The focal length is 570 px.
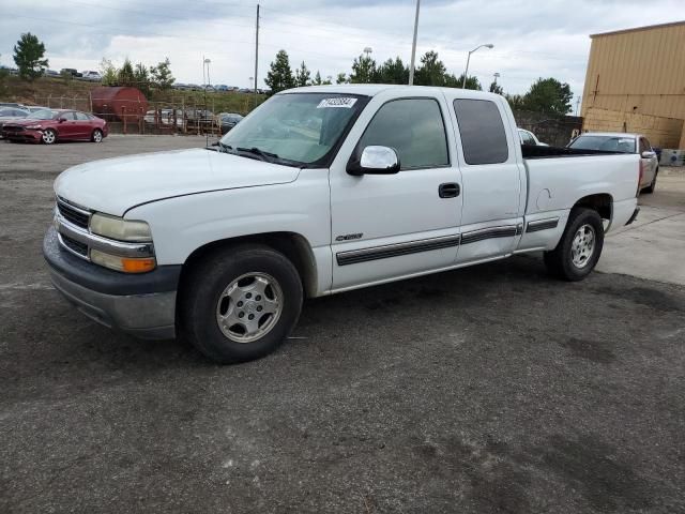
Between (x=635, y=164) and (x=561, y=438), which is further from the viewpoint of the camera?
(x=635, y=164)

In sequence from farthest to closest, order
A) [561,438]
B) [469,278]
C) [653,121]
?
[653,121] > [469,278] > [561,438]

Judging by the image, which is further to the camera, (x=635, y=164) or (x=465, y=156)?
(x=635, y=164)

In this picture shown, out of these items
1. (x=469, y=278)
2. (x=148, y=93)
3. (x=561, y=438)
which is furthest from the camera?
(x=148, y=93)

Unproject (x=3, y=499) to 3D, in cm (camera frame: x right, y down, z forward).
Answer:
(-141, 101, 235)

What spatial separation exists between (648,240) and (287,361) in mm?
6822

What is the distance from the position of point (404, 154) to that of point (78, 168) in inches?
92.4

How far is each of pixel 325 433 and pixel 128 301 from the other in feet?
4.28

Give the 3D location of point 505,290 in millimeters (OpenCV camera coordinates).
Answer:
(1604, 331, 5570)

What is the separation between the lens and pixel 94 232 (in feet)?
10.7

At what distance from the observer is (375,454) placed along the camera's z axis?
109 inches

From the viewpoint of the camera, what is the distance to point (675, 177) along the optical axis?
20.6 metres

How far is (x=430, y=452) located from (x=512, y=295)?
9.65 feet

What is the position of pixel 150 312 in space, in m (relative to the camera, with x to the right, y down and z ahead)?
(-1.09, 0.31, 3.21)

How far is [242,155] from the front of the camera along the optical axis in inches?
163

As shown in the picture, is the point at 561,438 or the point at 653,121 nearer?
the point at 561,438

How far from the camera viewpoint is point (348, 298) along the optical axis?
201 inches

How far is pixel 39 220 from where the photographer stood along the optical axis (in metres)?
7.72

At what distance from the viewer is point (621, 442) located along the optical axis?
2.97 meters

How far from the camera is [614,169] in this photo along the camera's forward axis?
19.2ft

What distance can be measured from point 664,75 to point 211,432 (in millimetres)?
32498

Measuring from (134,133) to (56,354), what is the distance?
34.6 meters

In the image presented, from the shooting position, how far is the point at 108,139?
2784 centimetres
